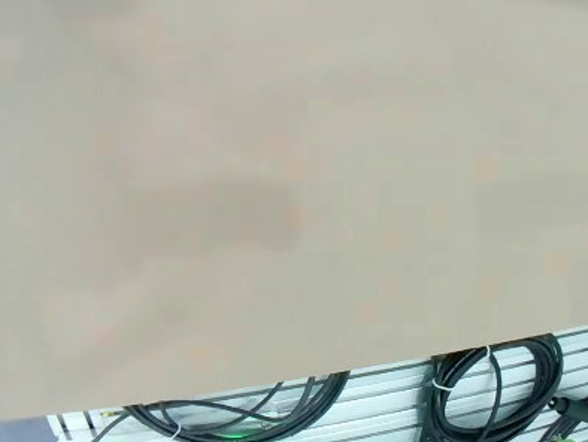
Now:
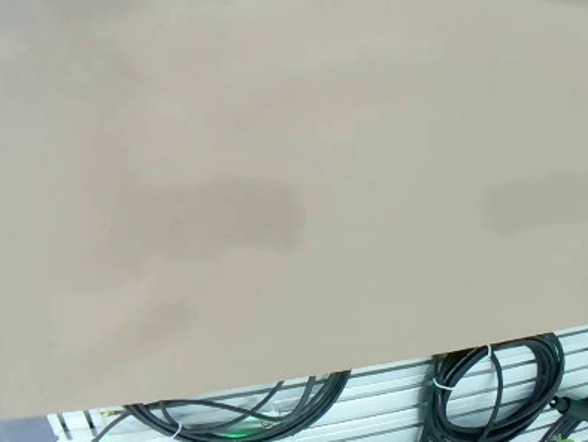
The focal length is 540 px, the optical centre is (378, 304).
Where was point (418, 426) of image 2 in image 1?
[418, 426]
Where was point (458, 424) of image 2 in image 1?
[458, 425]
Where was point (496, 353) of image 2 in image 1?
[495, 353]
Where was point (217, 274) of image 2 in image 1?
[216, 274]
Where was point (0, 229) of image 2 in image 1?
[1, 230]
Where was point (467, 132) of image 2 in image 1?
[466, 133]
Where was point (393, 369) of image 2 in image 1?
[393, 370]
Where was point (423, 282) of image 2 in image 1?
[421, 283]
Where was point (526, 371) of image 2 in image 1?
[525, 371]
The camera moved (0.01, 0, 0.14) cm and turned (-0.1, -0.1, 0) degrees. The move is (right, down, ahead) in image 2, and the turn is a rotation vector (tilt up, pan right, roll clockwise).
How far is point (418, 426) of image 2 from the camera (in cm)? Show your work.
In image 1: (418, 426)
Lens distortion: small
Without the rotation = (418, 426) rotated by (0.1, 0.1, 0) degrees = (419, 425)
Disparity in x = 419 - 418 = 1 px, too small to triangulate
Depth by eye ≈ 60.8 cm
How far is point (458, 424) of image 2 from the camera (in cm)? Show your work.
In image 1: (458, 425)
Lens distortion: small
Without the rotation = (458, 425) rotated by (0.1, 0.1, 0) degrees = (459, 424)
Disparity in x = 459 - 458 = 1 px, too small to triangulate
Depth by eye ≈ 63.0 cm
